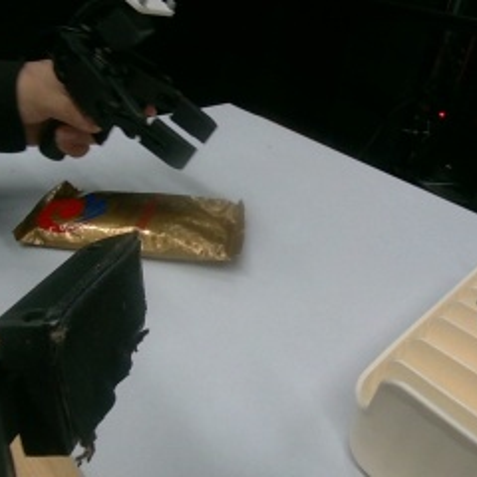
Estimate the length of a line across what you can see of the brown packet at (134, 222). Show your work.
Real size ≈ 19.2 cm
Endpoints: (32, 211), (244, 234)
Size in pixels = √((244 − 32)² + (234 − 211)²) = 213 px
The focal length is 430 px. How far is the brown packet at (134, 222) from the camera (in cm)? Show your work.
Distance = focal length × real size / size in pixels = 430 × 19.2 / 213 = 38.8 cm
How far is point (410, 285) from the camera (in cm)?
39.8
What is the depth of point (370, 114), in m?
1.82
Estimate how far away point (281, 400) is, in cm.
28.0
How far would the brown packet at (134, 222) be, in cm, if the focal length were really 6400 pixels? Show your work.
Distance = focal length × real size / size in pixels = 6400 × 19.2 / 213 = 576.9 cm
